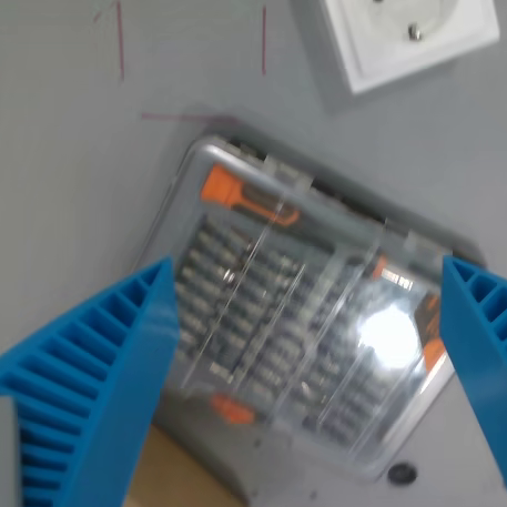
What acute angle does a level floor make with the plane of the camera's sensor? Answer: 21 deg
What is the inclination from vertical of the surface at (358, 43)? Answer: 89 deg
